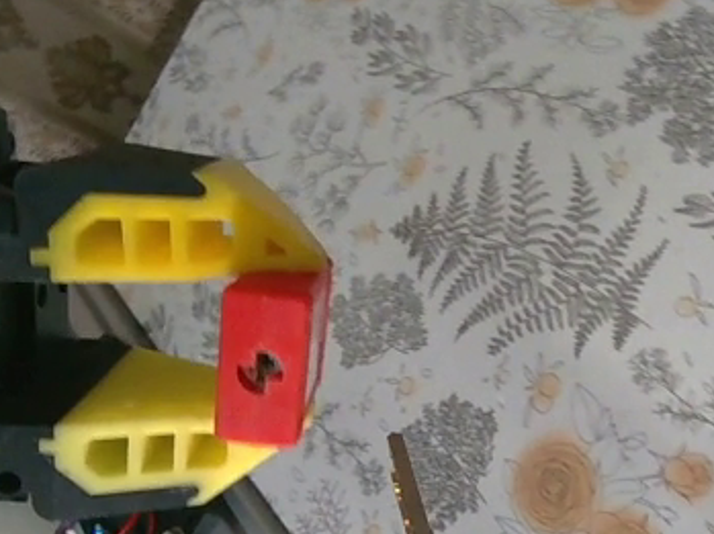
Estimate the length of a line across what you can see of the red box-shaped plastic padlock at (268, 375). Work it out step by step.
Physical span ≈ 4.0 cm
Opposite edges: (263, 442), (277, 273)
Span in the image = √((277 - 263)² + (442 - 273)²) = 170 px
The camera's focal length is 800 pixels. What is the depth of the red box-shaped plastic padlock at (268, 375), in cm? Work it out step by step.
Depth = focal length × physical span / span in the image = 800 × 4.0 / 170 = 18.8 cm
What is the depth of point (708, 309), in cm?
30.9
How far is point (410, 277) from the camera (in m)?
0.41
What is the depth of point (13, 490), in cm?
19.1
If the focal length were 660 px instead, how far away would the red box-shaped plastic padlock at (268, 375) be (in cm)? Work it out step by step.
Depth = focal length × physical span / span in the image = 660 × 4.0 / 170 = 15.5 cm
